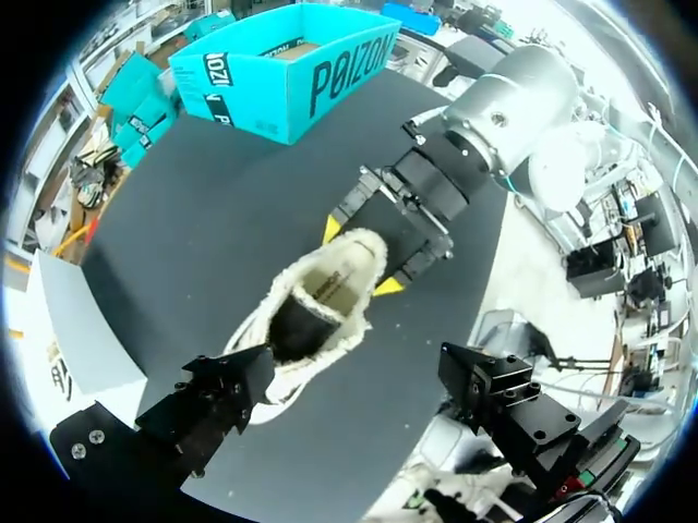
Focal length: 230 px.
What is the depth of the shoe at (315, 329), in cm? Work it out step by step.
Actual span ≈ 8.4 cm
Edge pixels: (273, 282), (341, 358)
Span in the image = √((341 - 273)² + (358 - 282)²) = 102 px
Distance from the camera = focal length · actual span / span in the image = 230 · 8.4 / 102 = 18.9 cm
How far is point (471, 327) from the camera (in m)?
0.32
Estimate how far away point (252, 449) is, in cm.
21.0
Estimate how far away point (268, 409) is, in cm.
20.1
